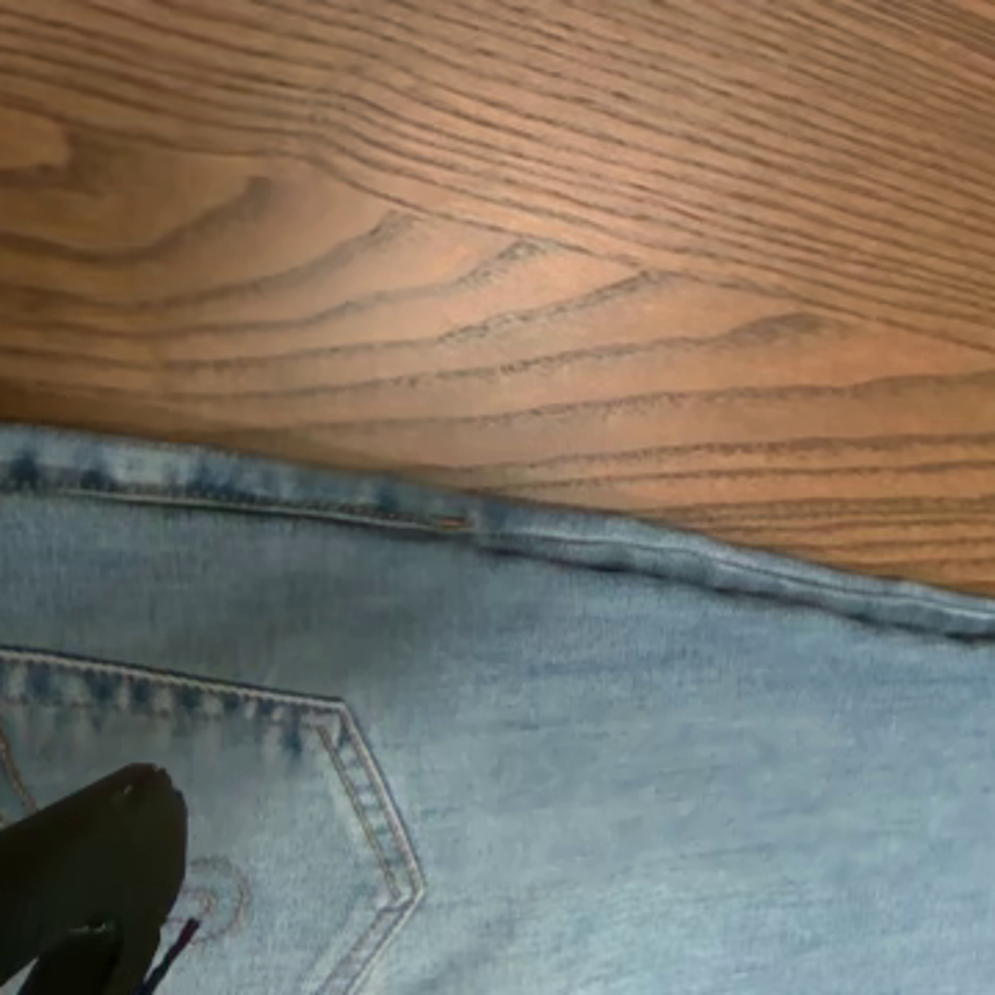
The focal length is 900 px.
**Please estimate how far the denim at pixel <695, 747> lies ahead of the gripper tips along its pointing axis. I need it in inches. Digits only.**
5.4

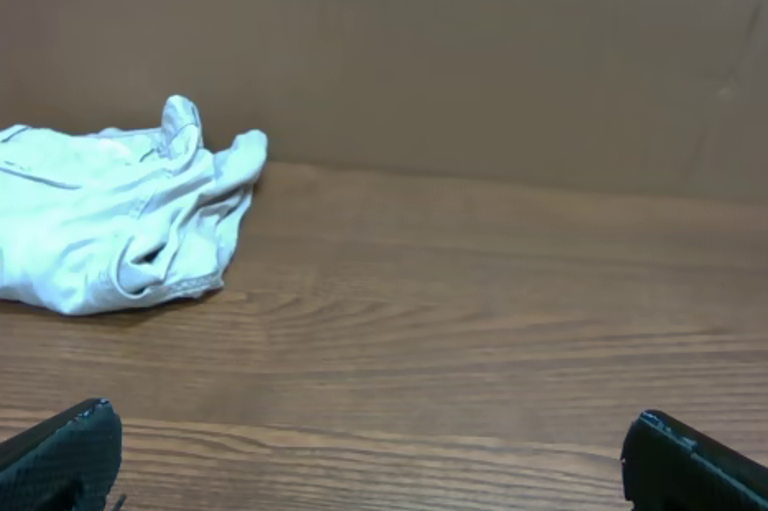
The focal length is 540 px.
**Please estimate how far the trousers at pixel <64, 224> lies ahead of the gripper tips along its pointing axis. I need it in inches. Digits only.**
10.7

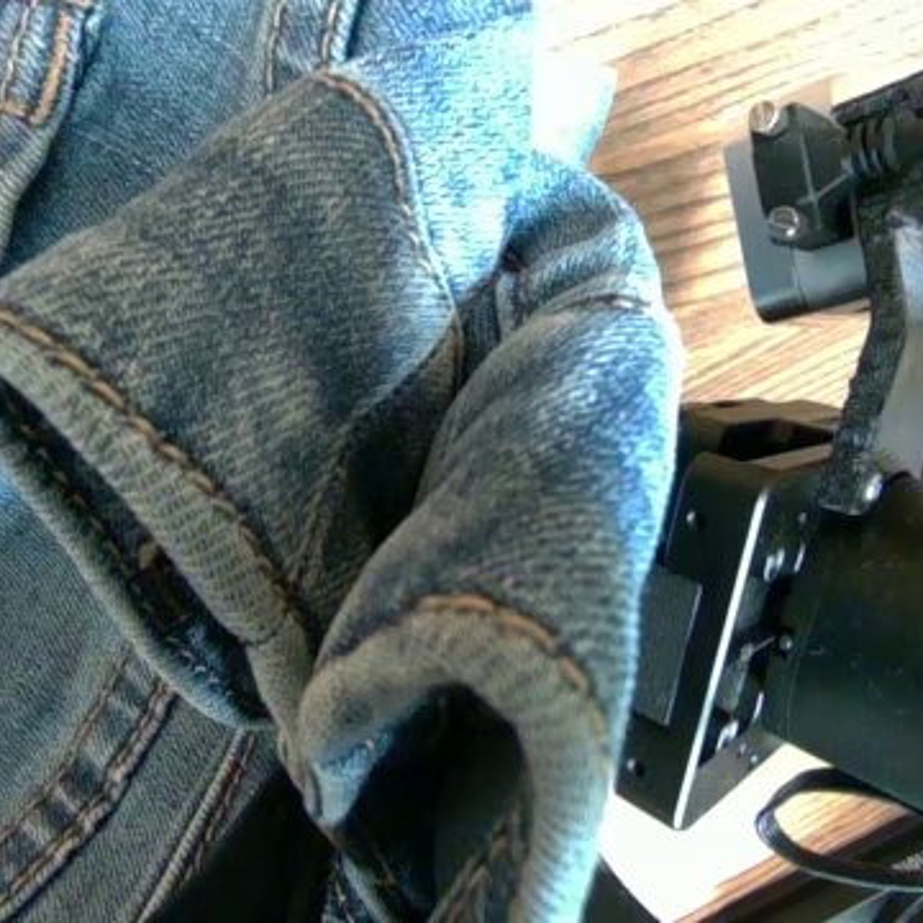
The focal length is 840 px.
**Please estimate how far the jeans at pixel <362, 385> lies ahead of the gripper tips along its pointing axis. I need it in inches. Digits only.**
1.1

